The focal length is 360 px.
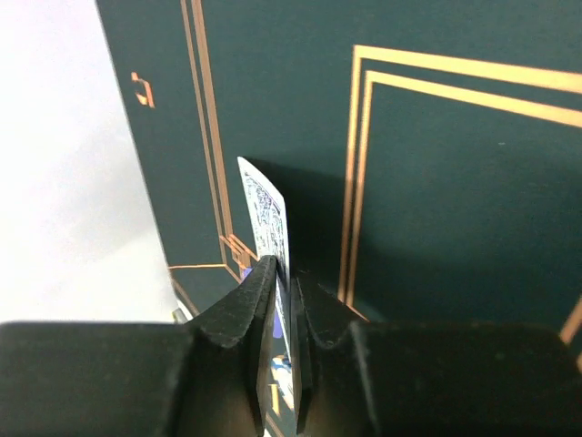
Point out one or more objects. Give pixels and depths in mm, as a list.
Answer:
- single blue-backed card [265, 211]: 160 mm

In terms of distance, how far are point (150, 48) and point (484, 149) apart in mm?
237

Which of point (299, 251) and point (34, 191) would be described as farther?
point (34, 191)

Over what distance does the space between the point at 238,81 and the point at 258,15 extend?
0.03 metres

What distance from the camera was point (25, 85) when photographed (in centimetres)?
36.1

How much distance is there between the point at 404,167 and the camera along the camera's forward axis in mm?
100

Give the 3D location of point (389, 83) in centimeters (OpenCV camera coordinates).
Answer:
(2.7, -3.5, 9.4)

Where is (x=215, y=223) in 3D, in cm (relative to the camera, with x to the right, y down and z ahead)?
(-5.3, 0.5, 25.8)

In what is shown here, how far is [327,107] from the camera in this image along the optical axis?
118 mm

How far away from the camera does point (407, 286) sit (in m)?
0.12

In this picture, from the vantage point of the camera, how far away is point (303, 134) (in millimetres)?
134

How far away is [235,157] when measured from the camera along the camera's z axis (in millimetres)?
190

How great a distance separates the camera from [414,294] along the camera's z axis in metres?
0.12

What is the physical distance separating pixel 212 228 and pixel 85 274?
310 millimetres

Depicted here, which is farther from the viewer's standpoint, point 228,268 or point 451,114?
point 228,268

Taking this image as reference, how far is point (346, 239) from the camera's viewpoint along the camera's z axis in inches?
5.30

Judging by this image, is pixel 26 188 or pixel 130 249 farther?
pixel 130 249

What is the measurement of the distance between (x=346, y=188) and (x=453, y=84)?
51 millimetres
